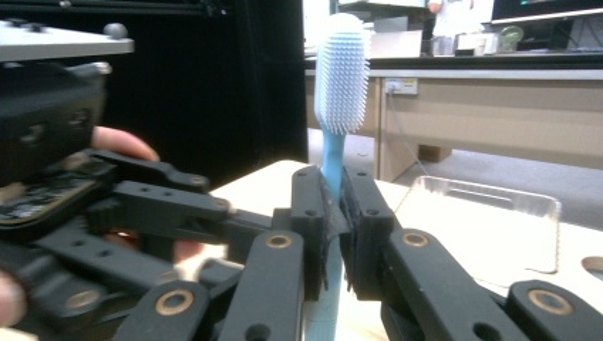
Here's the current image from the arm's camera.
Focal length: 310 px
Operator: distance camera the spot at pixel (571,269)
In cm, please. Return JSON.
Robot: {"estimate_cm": 32.7}
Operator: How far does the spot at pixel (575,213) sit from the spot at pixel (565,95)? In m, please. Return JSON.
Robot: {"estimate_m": 0.671}
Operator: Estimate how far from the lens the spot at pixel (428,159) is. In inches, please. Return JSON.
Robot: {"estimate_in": 82.9}
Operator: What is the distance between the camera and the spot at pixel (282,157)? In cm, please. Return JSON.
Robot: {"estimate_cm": 154.1}
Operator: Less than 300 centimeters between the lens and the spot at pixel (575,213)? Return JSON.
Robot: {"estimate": true}
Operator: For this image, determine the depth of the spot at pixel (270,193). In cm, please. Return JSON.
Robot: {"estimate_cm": 54.3}
